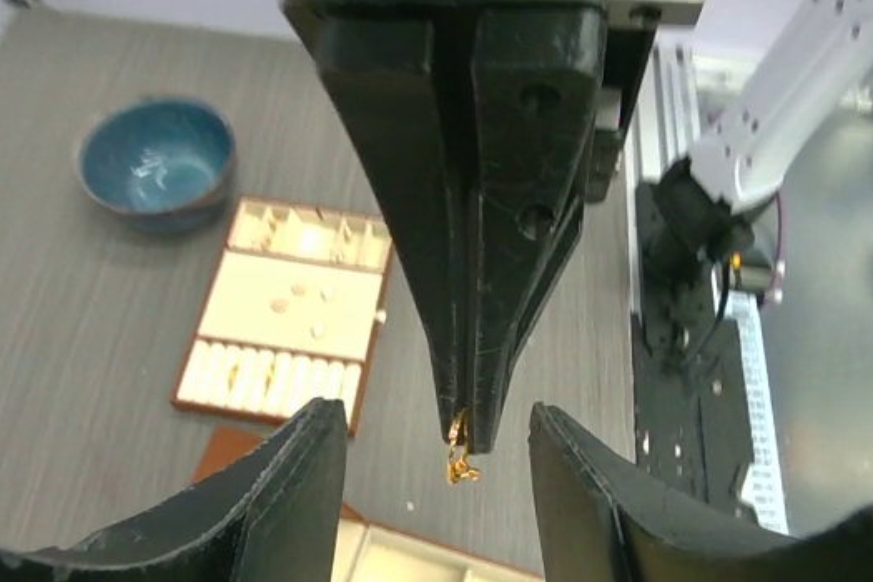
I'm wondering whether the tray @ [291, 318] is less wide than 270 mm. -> yes
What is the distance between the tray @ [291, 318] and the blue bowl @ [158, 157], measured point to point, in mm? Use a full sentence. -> The blue bowl @ [158, 157] lies at a distance from the tray @ [291, 318] of about 227 mm.
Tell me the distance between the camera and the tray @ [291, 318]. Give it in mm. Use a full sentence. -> The estimated depth of the tray @ [291, 318] from the camera is 577 mm.
